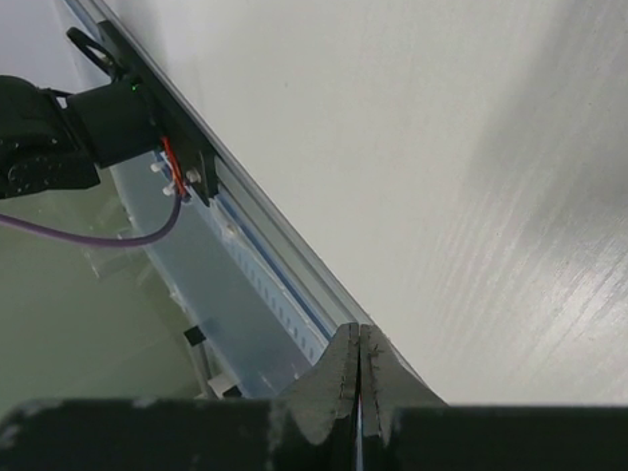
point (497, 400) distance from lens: 8.6in.
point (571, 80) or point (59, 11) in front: Point (571, 80).
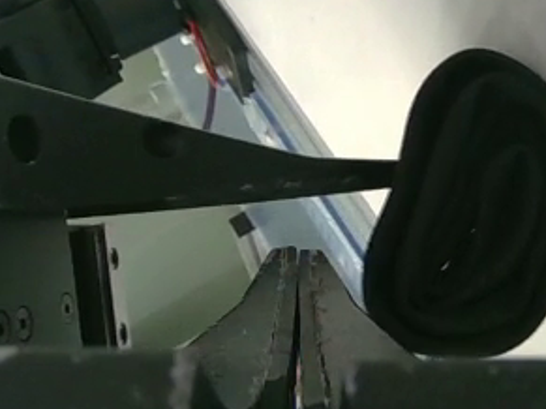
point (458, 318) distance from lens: 5.6in.
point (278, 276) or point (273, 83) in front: Point (278, 276).
